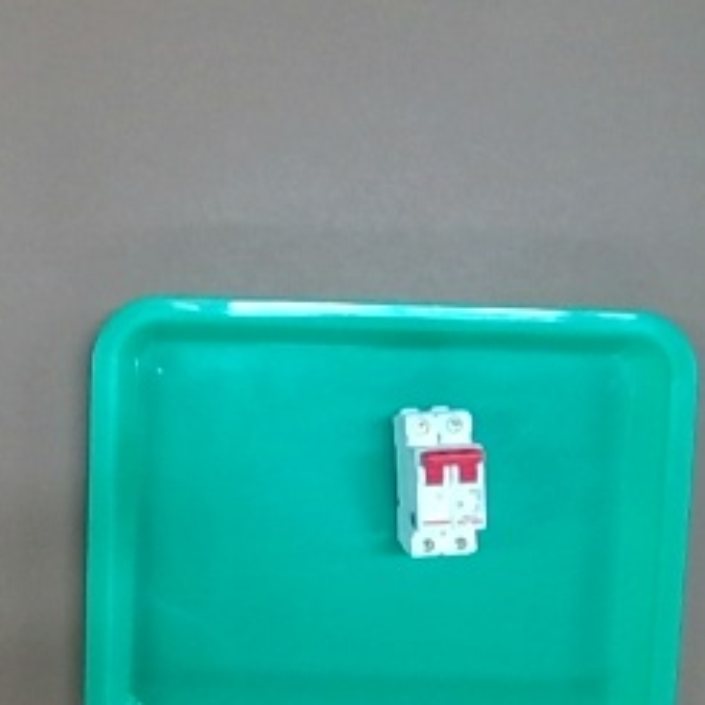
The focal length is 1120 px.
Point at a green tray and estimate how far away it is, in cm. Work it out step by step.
Location: (266, 631)
Opposite edges: (90, 530), (683, 546)
Size in pixels = sqrt((683 - 90)**2 + (546 - 530)**2) = 593 px
True size ~ 32.9 cm
Distance = focal length * true size / size in pixels = 1120 * 32.9 / 593 = 62.1 cm
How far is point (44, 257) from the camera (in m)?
0.629
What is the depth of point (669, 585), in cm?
61.9
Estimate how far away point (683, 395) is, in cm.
60.2
